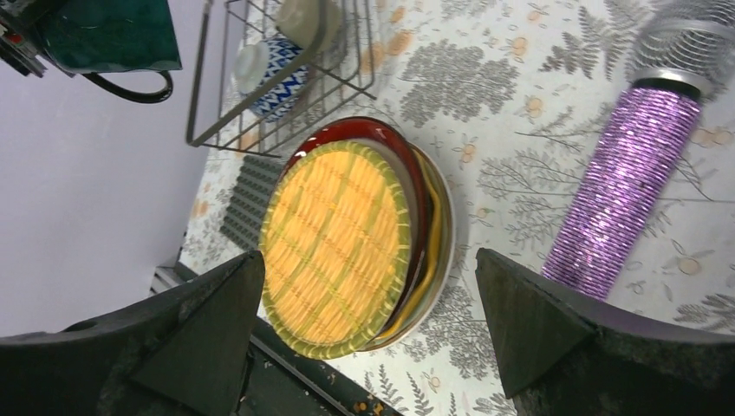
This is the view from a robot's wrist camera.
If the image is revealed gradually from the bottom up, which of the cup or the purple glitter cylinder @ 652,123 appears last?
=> the cup
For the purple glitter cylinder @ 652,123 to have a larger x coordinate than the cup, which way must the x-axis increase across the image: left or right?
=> right
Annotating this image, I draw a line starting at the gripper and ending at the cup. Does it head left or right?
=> left
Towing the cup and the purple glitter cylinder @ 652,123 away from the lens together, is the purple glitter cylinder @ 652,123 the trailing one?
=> yes
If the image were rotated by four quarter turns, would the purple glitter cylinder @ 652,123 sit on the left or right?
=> right
